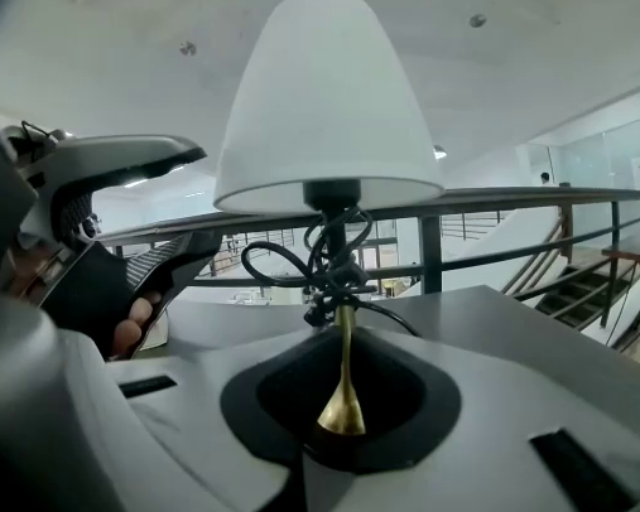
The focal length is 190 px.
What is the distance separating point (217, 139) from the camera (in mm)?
3372

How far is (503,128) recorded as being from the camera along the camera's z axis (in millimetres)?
2041

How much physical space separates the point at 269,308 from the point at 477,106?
4940 mm

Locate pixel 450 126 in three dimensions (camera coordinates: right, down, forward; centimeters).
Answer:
(324.1, -326.5, 345.1)

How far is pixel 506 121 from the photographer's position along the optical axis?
1.895m

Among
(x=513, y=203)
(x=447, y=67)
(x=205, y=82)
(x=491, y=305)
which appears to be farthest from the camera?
(x=205, y=82)

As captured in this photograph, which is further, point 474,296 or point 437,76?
point 437,76

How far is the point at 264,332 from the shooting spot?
38.1cm

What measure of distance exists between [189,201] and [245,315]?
6.538 meters

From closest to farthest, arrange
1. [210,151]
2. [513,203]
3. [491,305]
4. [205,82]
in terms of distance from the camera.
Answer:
1. [491,305]
2. [513,203]
3. [205,82]
4. [210,151]

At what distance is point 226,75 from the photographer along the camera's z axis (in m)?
2.243

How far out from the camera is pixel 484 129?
249.7 centimetres

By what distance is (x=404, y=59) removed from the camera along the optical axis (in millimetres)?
1890

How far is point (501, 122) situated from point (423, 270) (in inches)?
163.54

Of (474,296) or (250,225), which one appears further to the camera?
(250,225)

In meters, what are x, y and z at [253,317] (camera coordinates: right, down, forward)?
(-0.159, 0.146, 0.447)

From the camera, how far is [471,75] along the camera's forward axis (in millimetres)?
1823

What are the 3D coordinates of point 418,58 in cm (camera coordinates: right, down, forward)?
(145.7, -313.2, 180.5)

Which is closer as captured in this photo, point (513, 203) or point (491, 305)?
point (491, 305)

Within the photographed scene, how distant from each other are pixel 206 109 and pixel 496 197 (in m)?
4.462

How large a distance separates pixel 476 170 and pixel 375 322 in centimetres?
502.5

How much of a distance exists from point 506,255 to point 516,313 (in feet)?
1.243

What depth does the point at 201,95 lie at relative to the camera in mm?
2542
